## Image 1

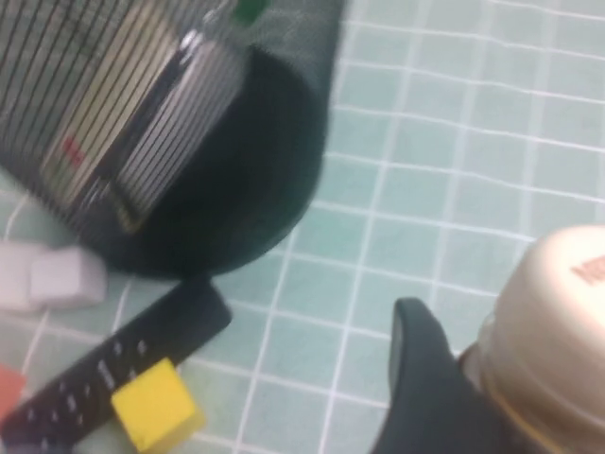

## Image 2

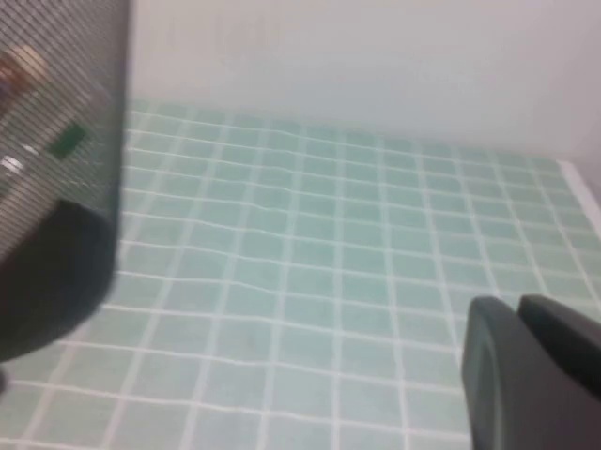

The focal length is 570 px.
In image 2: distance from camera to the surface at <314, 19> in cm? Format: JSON {"answer_cm": 63.8}
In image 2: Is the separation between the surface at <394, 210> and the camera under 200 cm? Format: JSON {"answer": true}
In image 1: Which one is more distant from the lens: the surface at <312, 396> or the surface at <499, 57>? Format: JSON {"answer": "surface at <499, 57>"}
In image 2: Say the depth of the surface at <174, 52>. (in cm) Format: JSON {"answer_cm": 67.4}
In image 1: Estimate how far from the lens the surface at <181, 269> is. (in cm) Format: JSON {"answer_cm": 38.0}
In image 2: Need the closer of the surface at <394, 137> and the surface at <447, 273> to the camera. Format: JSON {"answer": "surface at <447, 273>"}
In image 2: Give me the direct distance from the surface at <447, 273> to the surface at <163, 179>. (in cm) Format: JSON {"answer_cm": 30.8}
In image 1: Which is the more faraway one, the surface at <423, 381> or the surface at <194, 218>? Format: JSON {"answer": "surface at <194, 218>"}
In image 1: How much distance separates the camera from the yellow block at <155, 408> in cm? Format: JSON {"answer_cm": 32.1}
